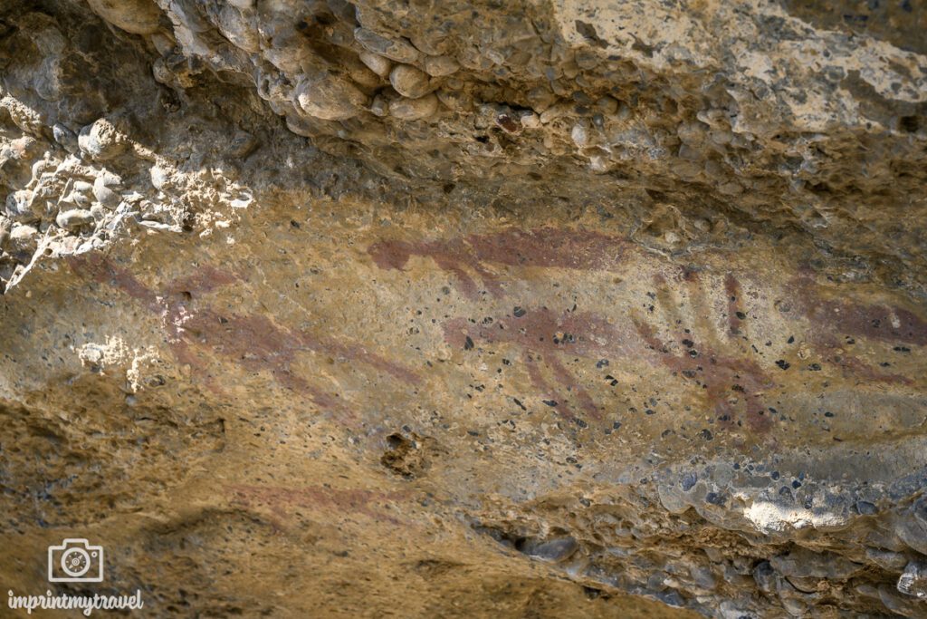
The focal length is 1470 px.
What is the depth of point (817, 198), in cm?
119.5
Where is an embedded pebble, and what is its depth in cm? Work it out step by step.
Location: (387, 45)
Opposite edges: (354, 33), (418, 57)
Apparent size = √((418 - 354)² + (57 - 33)²) = 68 px
Real size ≈ 5.5 cm
Distance = focal length × real size / apparent size = 1470 × 5.5 / 68 = 118.9 cm
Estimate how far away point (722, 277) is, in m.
1.30
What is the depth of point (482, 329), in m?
1.39
